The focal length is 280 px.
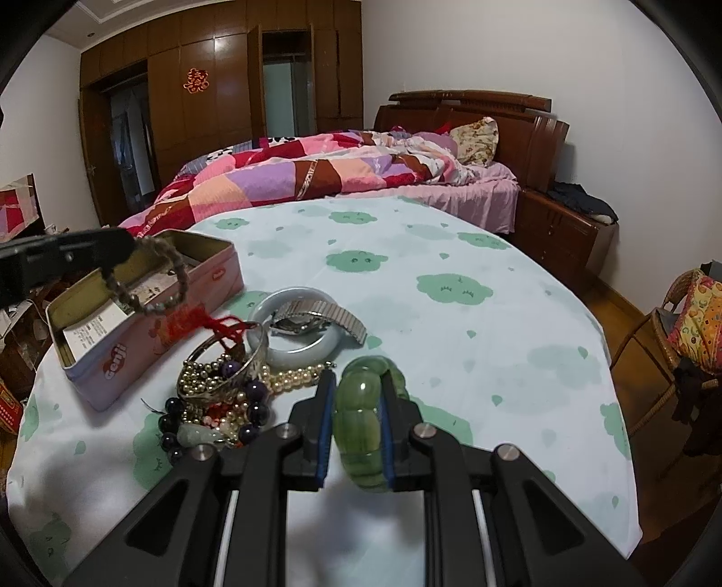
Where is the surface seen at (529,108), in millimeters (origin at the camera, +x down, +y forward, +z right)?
(-1253, 1117, 1113)

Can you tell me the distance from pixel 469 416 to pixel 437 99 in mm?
2515

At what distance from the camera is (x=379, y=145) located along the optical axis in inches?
56.22

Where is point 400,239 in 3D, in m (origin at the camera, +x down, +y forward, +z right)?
(-0.083, 0.325, 0.058)

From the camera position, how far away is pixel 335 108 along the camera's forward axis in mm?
2802

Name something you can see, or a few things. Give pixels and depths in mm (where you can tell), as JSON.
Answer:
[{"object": "round table", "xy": [451, 316], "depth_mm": 215}, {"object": "pale jade bangle", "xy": [293, 357]}, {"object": "open pink tin", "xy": [158, 334], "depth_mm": 183}, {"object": "metal watch", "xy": [325, 314], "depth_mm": 196}, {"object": "bed", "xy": [339, 176], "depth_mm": 988}, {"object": "green jade bracelet", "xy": [361, 407]}]

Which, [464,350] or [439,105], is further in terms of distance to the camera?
[439,105]

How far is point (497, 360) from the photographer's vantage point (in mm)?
174

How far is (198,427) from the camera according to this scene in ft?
0.425

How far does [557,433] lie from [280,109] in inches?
172.01

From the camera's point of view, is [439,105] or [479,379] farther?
[439,105]

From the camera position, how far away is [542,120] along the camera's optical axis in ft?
3.398

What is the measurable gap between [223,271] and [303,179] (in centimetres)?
82.0

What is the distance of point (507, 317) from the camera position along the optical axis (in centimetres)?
20.6

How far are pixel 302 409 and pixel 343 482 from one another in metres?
0.060

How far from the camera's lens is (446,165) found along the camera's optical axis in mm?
1146

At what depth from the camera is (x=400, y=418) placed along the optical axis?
0.085m

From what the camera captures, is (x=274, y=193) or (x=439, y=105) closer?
(x=274, y=193)
